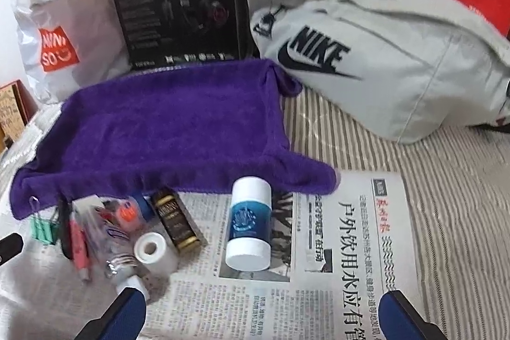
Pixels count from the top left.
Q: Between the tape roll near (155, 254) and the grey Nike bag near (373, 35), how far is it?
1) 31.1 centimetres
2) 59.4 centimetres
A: 1
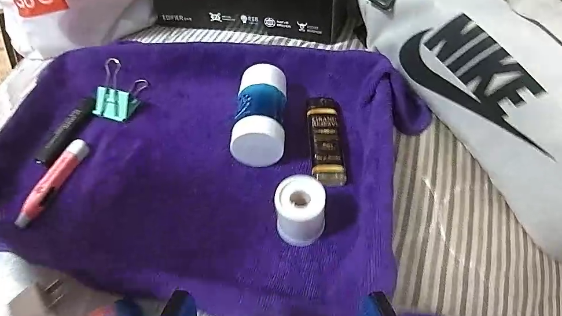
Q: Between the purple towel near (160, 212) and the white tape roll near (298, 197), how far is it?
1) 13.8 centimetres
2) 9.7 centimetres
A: 2
